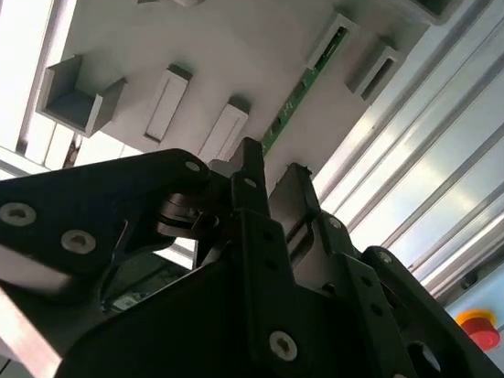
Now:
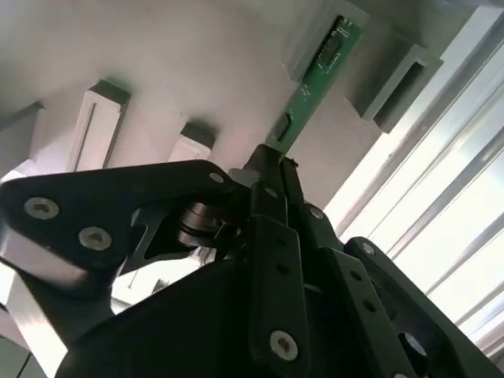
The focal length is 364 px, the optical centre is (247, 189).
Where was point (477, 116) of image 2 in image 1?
[432, 99]
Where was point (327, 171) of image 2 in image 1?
[327, 135]
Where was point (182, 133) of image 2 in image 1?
[228, 102]
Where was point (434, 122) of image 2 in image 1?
[404, 102]
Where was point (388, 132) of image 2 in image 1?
[370, 104]
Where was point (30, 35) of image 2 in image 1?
[127, 30]
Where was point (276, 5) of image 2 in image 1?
[299, 17]
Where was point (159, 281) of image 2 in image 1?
hidden
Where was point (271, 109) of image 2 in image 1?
[290, 88]
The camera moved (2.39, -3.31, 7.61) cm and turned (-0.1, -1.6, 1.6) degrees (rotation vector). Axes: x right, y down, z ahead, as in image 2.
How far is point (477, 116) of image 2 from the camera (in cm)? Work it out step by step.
In image 1: (432, 99)
Lens distortion: small
With the camera's turn undone = (432, 99) rotated by (0.1, 1.6, -1.6) degrees = (442, 92)
Parallax in x = 442 - 477 = -35 px
Pixels from centre = 442 - 247 = 195 px
Depth = (focal length * move right - pixels from centre * move ahead) / parallax = (364 * 2.39 - 195 * 7.61) / (-35) = (869.96 - 1483.95) / (-35) = -613.99 / (-35) = 17.5 cm
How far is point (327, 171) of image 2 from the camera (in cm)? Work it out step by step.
In image 1: (327, 135)
Lens distortion: small
With the camera's turn undone = (327, 135) rotated by (0.1, 1.6, -1.6) degrees = (336, 132)
Parallax in y = 132 - 171 = -39 px
Pixels from centre = 132 - 189 = -57 px
Depth = (focal length * move down - pixels from centre * move ahead) / parallax = (364 * (-3.31) - (-57) * 7.61) / (-39) = (-1204.84 - (-433.77)) / (-39) = -771.07 / (-39) = 19.8 cm
